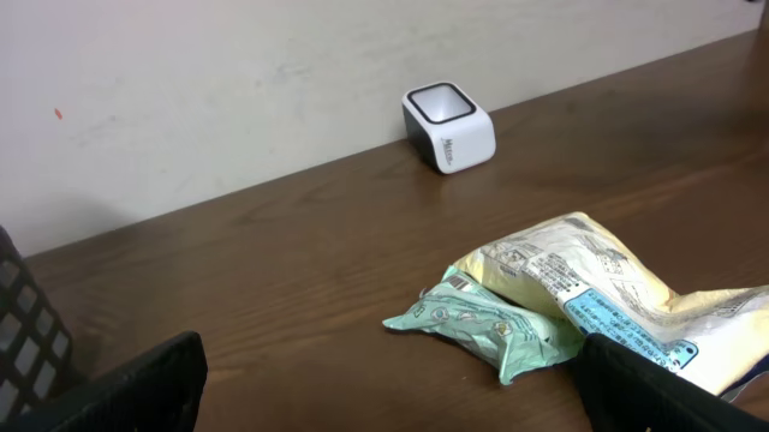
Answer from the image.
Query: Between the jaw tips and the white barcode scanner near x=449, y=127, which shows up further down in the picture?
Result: In the picture, the jaw tips appear further down.
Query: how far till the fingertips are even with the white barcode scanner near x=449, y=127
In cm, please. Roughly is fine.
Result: Looks like 41 centimetres.
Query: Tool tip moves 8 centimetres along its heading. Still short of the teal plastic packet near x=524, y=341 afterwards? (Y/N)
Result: Y
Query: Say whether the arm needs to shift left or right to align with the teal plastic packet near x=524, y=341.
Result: Looks like right.
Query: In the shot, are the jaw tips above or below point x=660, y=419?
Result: The jaw tips appear above point x=660, y=419 in the shot.
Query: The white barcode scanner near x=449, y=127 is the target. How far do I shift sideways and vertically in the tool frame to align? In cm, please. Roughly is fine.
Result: Move the gripper 8 centimetres right and 4 centimetres down.
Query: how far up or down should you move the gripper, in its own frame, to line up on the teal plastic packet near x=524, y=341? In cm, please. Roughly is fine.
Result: In the gripper's frame, the vertical correction needed to align with the teal plastic packet near x=524, y=341 is 10 centimetres down.
